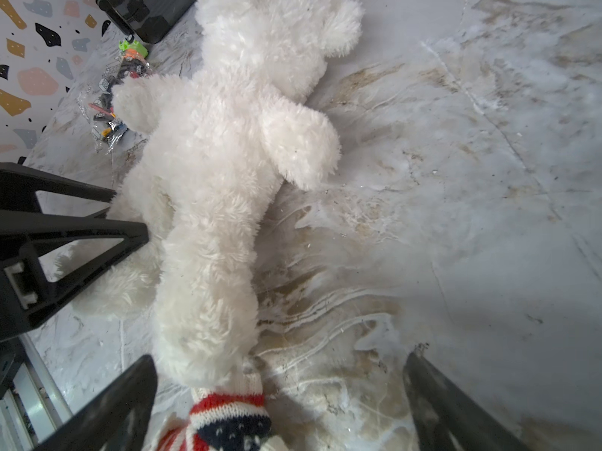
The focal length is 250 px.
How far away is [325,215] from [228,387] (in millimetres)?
132

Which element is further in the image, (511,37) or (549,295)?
(511,37)

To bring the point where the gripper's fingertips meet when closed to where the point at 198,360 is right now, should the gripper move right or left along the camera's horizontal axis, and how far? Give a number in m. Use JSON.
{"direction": "left", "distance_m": 0.049}

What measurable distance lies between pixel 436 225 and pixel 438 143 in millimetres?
60

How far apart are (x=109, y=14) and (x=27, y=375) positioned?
0.52m

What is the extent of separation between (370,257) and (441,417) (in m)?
0.11

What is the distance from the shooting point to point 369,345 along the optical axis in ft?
0.55

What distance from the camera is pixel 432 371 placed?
0.278 ft

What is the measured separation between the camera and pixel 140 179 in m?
0.18

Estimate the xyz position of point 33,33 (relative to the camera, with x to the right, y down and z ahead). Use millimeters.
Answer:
(-543, -366, 468)

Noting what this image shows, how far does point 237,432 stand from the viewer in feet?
0.47

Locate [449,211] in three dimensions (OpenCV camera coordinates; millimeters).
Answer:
(98, -9, 179)

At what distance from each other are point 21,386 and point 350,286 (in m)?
0.39

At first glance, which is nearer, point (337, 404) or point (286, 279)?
point (337, 404)

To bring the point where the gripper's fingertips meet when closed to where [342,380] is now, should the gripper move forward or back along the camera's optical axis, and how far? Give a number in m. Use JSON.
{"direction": "forward", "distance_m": 0.073}

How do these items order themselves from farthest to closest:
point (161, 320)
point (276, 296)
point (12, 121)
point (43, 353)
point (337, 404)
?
point (12, 121) > point (43, 353) > point (276, 296) > point (337, 404) > point (161, 320)

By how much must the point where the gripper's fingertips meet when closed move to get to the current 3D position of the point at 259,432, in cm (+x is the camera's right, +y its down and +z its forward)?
(-1.6, 6.6, 5.7)

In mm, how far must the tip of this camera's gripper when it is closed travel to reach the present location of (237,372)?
91

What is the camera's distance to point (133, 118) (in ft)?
0.68

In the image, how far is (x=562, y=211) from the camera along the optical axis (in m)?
0.16

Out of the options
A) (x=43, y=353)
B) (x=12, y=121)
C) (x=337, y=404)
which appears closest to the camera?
(x=337, y=404)

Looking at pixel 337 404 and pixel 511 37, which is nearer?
pixel 337 404

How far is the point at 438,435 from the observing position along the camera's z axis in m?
0.08

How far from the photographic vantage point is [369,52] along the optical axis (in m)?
0.24

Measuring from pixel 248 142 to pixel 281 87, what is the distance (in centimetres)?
6.2

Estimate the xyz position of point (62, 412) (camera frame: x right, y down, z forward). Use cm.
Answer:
(-23.8, 17.5, 23.6)

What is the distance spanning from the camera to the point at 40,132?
0.51m
